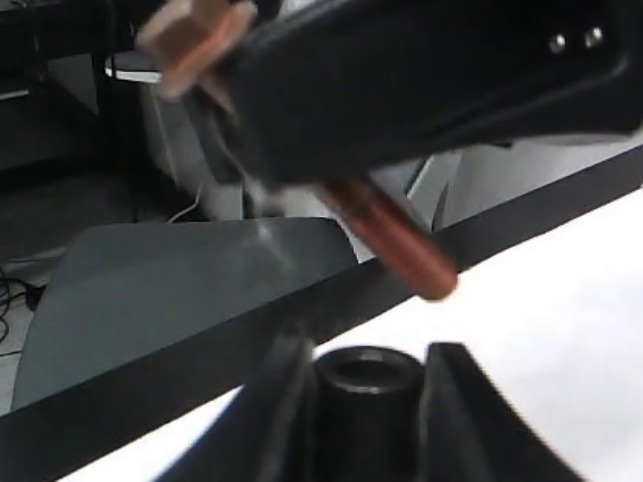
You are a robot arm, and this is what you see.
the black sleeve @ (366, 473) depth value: 11.0 cm
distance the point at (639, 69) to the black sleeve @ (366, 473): 8.0 cm
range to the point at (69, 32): 106.4 cm
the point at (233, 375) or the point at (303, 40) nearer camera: The point at (303, 40)
